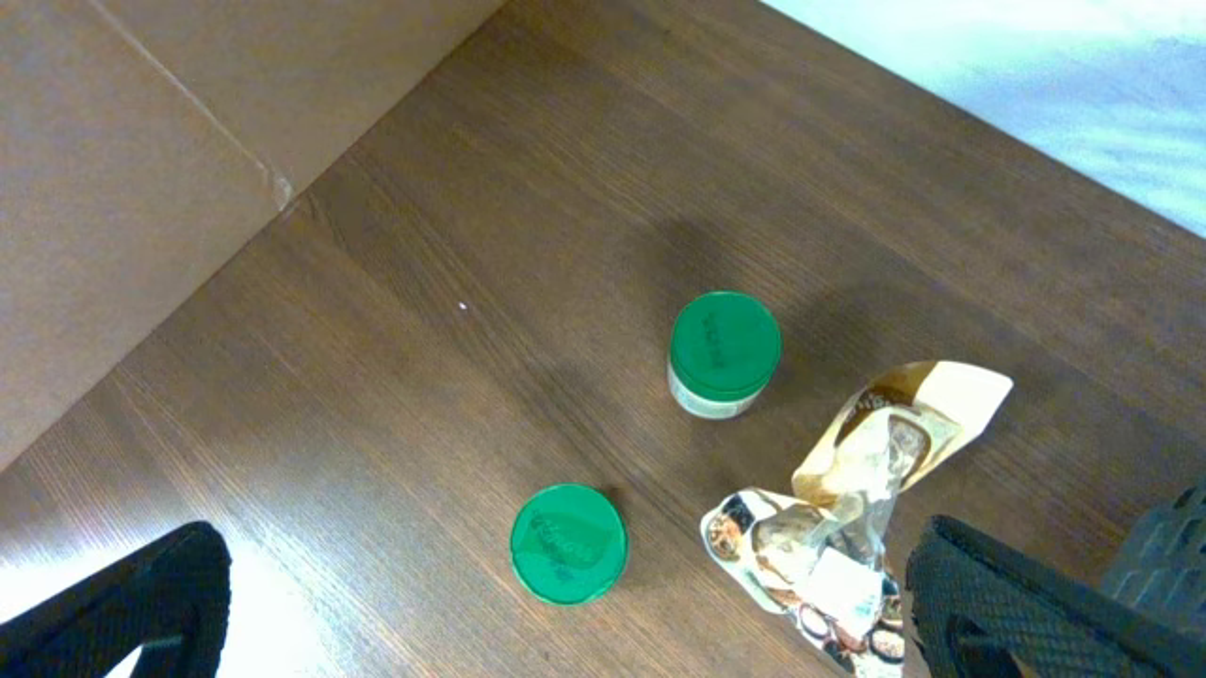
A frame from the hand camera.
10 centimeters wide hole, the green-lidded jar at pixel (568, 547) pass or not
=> yes
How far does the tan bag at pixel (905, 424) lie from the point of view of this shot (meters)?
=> 0.375 meters
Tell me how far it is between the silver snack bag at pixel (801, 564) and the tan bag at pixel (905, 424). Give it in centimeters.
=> 10.8 centimeters
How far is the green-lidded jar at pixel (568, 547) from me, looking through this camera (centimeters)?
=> 34.2 centimeters
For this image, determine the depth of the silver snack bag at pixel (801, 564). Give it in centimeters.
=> 35.3 centimeters
